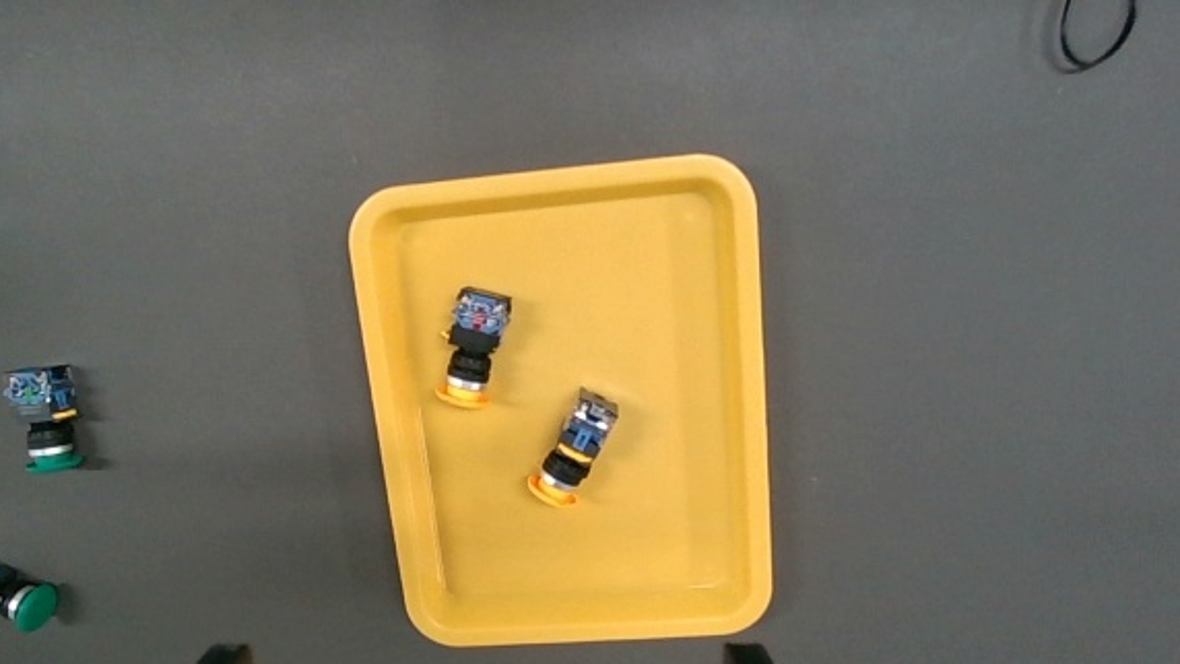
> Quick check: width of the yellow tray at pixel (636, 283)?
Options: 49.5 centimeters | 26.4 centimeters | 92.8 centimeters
26.4 centimeters
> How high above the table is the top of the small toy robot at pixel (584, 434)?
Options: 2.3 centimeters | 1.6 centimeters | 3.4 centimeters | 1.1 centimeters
3.4 centimeters
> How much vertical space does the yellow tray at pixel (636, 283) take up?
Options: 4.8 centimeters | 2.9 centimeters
2.9 centimeters
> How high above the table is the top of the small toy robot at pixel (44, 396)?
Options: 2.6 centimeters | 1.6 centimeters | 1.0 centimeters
2.6 centimeters
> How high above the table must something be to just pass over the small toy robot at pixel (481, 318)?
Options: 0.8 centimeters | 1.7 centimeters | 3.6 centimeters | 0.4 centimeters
3.6 centimeters
